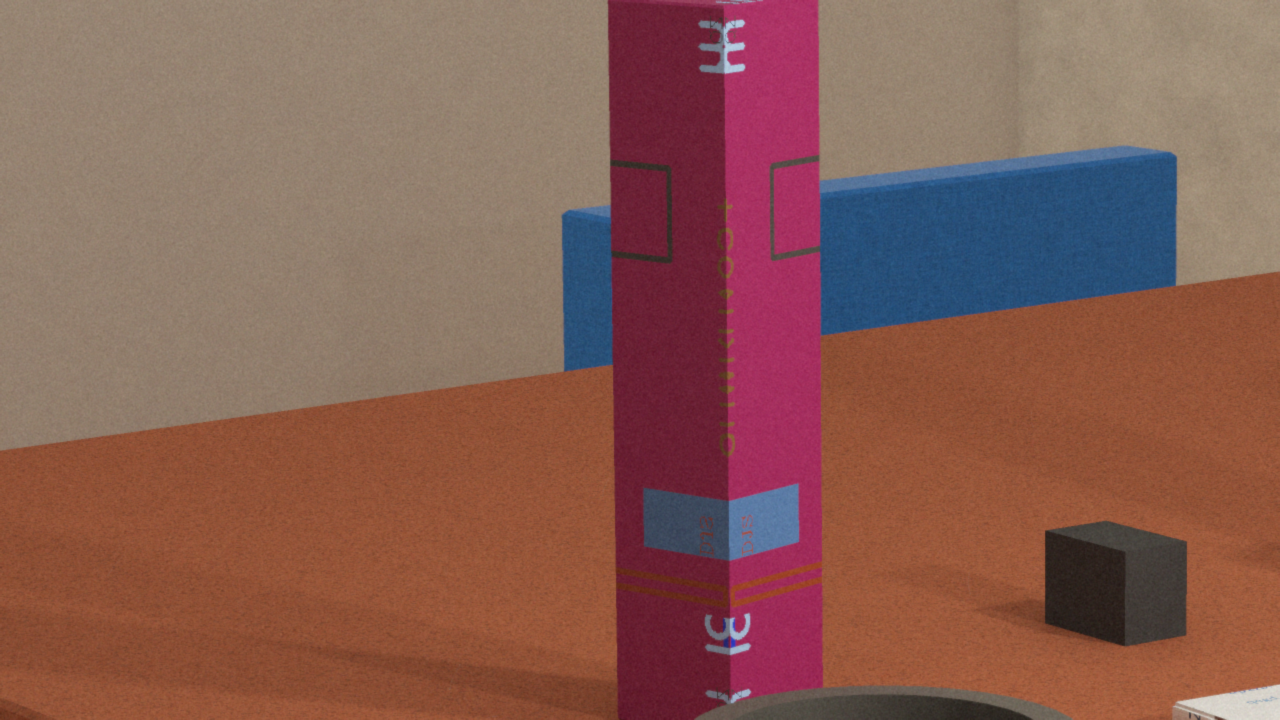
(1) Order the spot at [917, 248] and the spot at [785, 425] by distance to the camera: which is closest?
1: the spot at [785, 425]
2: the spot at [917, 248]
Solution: 1
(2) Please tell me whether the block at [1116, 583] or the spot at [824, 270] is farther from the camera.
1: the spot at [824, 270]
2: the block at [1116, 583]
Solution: 1
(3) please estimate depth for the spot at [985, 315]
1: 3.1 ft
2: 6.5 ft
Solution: 2
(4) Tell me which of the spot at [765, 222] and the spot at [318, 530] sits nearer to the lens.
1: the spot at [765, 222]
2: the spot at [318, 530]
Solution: 1
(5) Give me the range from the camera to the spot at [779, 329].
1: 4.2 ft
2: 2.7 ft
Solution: 1
